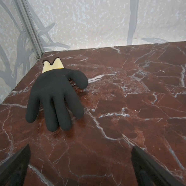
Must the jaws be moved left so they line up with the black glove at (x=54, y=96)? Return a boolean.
True

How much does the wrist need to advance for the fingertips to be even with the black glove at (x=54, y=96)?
0.126 meters

